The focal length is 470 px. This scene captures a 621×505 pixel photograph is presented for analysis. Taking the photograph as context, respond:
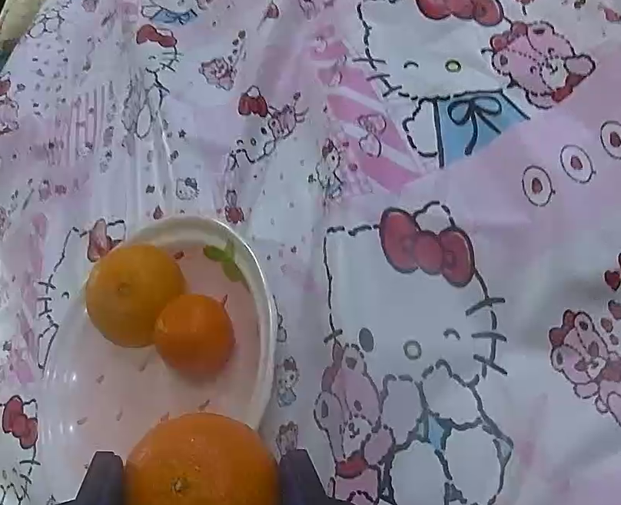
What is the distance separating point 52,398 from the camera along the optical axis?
282mm

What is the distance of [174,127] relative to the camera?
333 millimetres

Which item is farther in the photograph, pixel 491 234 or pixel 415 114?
pixel 415 114

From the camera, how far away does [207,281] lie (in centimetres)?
27.7

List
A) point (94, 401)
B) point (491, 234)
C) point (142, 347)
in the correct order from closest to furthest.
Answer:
point (491, 234), point (142, 347), point (94, 401)

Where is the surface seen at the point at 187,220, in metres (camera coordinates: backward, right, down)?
(-0.279, -0.073, -0.020)

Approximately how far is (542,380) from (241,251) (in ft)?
0.516

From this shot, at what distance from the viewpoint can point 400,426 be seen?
17.9 centimetres

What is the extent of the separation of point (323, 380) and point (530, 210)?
0.393 feet

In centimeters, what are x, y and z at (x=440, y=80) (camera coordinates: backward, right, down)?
(-23.9, 7.3, -9.4)

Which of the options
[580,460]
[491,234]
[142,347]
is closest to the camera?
[580,460]

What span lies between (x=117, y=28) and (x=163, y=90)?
20.5 centimetres

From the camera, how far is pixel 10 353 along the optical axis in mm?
335

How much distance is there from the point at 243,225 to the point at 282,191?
0.032 metres

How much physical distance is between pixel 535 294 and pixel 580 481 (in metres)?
0.075

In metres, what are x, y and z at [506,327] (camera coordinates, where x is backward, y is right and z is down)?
(-0.184, 0.083, 0.027)

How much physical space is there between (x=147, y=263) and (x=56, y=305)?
14.6 cm

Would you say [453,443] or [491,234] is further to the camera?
[491,234]

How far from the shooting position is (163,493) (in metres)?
0.095

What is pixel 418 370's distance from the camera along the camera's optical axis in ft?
0.611

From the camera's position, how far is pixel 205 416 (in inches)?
4.54

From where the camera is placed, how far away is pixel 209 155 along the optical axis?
12.53 inches

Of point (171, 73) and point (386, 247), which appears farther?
point (171, 73)
